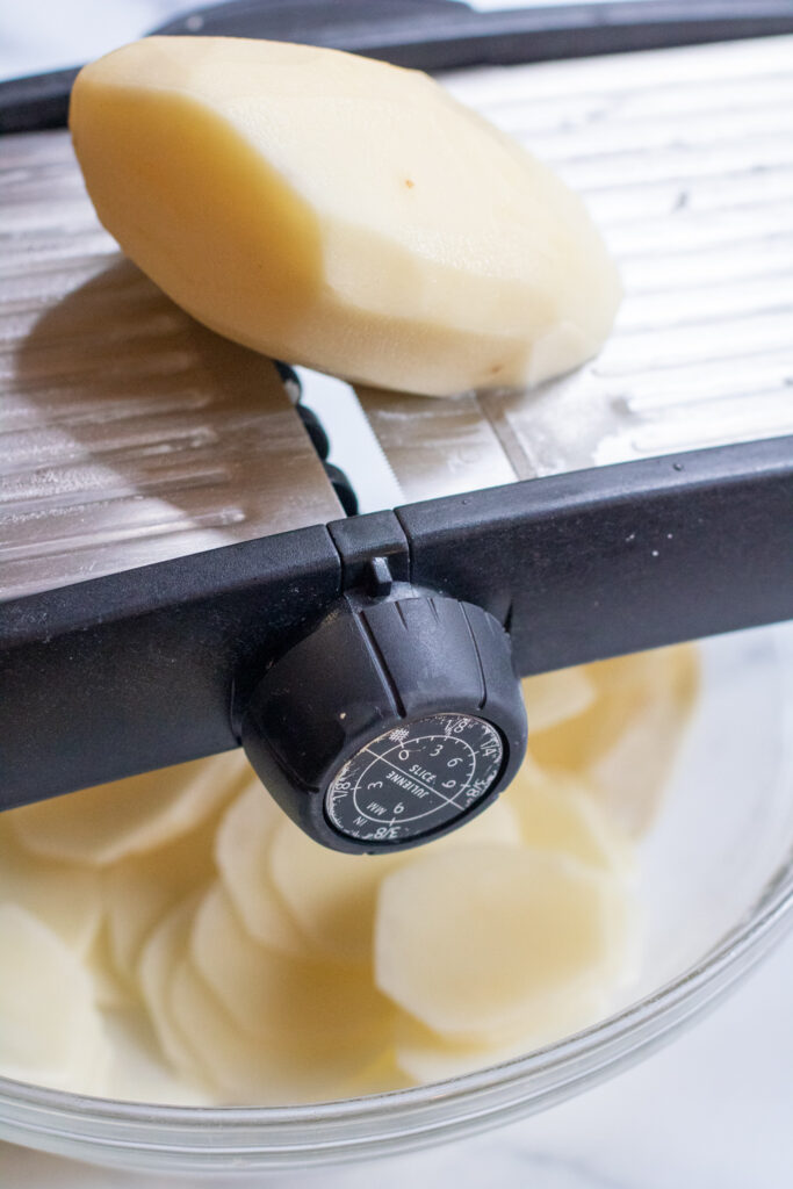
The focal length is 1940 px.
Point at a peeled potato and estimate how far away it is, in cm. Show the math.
Location: (340, 213)
Edge pixels: (73, 103), (606, 328)
Size in pixels = sqrt((606 - 73)**2 + (328 - 103)**2) = 579 px
Actual size ~ 10.1 cm
Depth = focal length * actual size / size in pixels = 1940 * 10.1 / 579 = 33.8 cm
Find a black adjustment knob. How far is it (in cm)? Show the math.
Location: (390, 722)
Edge pixels: (268, 788), (509, 655)
Size in pixels = sqrt((509 - 268)**2 + (788 - 655)**2) = 275 px
Actual size ~ 4.5 cm
Depth = focal length * actual size / size in pixels = 1940 * 4.5 / 275 = 31.7 cm
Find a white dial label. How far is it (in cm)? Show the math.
Location: (415, 778)
Edge pixels: (330, 821), (500, 737)
Size in pixels = sqrt((500 - 330)**2 + (821 - 737)**2) = 190 px
Actual size ~ 3.2 cm
Depth = focal length * actual size / size in pixels = 1940 * 3.2 / 190 = 32.7 cm
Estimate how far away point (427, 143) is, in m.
0.34
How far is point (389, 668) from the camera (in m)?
0.31
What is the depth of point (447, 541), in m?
0.32
